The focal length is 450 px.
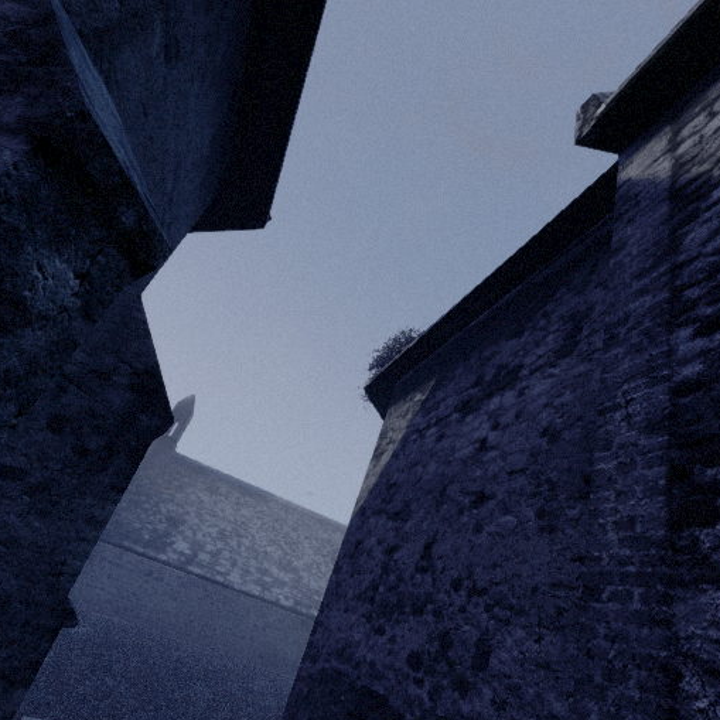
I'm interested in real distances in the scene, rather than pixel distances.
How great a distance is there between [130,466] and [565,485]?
396 centimetres

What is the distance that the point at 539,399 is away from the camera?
4.33 metres

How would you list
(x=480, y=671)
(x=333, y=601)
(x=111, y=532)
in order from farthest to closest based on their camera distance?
(x=111, y=532) > (x=333, y=601) > (x=480, y=671)

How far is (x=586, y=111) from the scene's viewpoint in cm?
385

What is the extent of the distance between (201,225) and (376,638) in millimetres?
6081

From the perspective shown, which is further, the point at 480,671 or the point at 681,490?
the point at 480,671

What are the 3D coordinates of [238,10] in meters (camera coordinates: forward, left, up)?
(4.17, 1.07, 3.09)

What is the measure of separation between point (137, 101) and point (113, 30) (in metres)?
0.60

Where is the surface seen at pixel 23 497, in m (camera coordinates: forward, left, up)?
(3.92, 2.84, -1.17)

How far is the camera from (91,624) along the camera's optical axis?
15038 mm

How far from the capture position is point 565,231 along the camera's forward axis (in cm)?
492

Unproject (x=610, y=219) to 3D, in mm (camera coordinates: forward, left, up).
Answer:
(4712, -2653, 1469)

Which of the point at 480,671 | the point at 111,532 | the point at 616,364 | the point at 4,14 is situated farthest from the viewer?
the point at 111,532

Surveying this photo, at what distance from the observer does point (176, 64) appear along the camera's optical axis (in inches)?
142

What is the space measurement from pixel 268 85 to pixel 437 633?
5.71 metres

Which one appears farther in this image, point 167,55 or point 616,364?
point 167,55

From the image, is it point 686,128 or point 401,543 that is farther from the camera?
point 401,543

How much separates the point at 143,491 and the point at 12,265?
28327 mm

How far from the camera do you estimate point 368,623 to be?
5.35m

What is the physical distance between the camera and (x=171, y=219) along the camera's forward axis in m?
5.08

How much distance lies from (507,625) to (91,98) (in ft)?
13.4

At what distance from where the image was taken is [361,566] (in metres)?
6.38

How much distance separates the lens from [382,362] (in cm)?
911
